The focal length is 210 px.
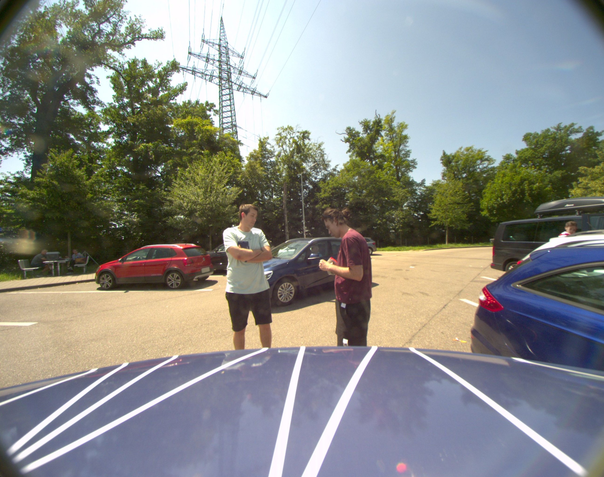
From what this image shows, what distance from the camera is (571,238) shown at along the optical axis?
4763 mm

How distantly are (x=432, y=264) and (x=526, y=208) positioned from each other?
21285 millimetres

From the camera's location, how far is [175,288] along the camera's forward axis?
22.8ft

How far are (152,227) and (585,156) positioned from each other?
257ft

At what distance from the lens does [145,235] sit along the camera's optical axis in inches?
776

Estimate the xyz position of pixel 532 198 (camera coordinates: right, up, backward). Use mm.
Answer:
(25066, 4647, -23209)

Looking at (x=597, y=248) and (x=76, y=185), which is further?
(x=76, y=185)

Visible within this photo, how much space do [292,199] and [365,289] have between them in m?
28.4

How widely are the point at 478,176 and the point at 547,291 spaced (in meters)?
47.1

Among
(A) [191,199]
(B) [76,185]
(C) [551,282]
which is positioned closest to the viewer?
(C) [551,282]

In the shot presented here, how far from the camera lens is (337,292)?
5.69 feet

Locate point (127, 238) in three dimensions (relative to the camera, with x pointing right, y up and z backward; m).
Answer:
(-16.19, 0.18, -19.50)

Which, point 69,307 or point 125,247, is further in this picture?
point 125,247

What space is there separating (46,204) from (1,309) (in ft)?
27.1

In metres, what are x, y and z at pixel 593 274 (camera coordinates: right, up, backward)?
(1.84, -0.21, -1.35)

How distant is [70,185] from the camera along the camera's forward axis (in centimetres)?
1180

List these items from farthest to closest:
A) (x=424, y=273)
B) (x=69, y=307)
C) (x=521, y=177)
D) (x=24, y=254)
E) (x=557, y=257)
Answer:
(x=521, y=177)
(x=24, y=254)
(x=424, y=273)
(x=69, y=307)
(x=557, y=257)

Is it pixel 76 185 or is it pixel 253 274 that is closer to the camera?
pixel 253 274

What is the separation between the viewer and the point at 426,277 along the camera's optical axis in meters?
8.33

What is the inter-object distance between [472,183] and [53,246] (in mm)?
53212

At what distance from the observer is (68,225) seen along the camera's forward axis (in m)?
11.6

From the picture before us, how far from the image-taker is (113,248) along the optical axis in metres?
18.9

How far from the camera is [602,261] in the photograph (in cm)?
284
